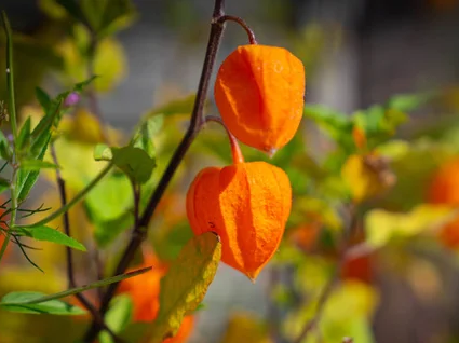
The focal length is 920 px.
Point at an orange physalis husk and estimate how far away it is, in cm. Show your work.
Pixel: (242, 211)
Endpoints: (224, 167), (264, 265)
Size in pixels = √((264 − 224)² + (265 − 167)²) = 106 px
Real size ≈ 4.5 cm
Depth = focal length × real size / size in pixels = 920 × 4.5 / 106 = 39.1 cm
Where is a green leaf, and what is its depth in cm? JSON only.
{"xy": [73, 289], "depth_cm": 38.0}
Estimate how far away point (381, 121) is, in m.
0.509
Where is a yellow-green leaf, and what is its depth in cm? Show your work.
Pixel: (187, 282)
Endpoints: (159, 338), (213, 233)
Size in pixels = √((213 − 159)² + (338 − 233)²) = 118 px
Real size ≈ 5.2 cm
Depth = focal length × real size / size in pixels = 920 × 5.2 / 118 = 40.5 cm
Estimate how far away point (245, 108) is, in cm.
37.2
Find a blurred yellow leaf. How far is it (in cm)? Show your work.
Pixel: (405, 222)
Endpoints: (365, 232), (458, 211)
Size in pixels = √((458 − 365)² + (232 − 211)²) = 95 px
Real size ≈ 5.8 cm
Depth = focal length × real size / size in pixels = 920 × 5.8 / 95 = 56.2 cm
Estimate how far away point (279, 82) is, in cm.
37.0
